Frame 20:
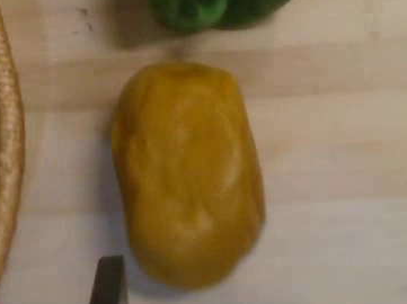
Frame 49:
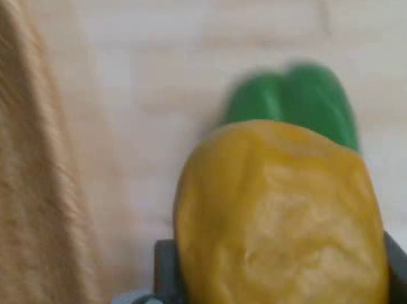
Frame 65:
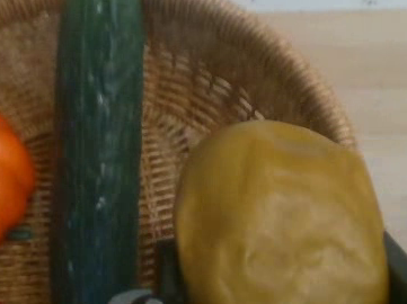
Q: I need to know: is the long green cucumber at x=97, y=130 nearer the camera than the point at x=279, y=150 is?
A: no
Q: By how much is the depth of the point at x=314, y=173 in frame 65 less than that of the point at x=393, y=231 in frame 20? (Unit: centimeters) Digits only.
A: 14.3
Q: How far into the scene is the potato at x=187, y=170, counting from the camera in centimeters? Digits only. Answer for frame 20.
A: 26.3
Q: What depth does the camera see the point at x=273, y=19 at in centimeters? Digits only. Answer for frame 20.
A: 32.2
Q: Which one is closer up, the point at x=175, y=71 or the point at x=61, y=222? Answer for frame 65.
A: point at x=61, y=222
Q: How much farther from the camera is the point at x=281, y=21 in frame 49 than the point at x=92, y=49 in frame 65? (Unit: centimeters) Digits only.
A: 8.5
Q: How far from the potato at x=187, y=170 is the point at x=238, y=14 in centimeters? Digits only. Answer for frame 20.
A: 8.7
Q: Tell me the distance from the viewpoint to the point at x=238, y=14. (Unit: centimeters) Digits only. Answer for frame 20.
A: 31.1
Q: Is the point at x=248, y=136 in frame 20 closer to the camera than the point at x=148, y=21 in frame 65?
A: yes
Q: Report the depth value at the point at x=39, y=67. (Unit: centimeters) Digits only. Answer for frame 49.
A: 30.5
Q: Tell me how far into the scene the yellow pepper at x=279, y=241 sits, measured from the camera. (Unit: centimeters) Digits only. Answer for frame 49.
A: 15.2
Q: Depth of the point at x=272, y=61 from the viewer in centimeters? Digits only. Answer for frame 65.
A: 30.2
